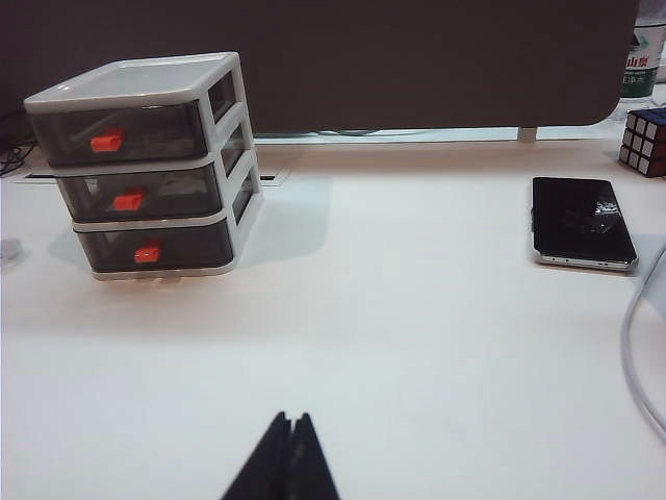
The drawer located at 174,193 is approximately 0.038 meters in width.
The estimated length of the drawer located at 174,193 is 0.125 meters.
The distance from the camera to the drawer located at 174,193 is 0.382 meters.
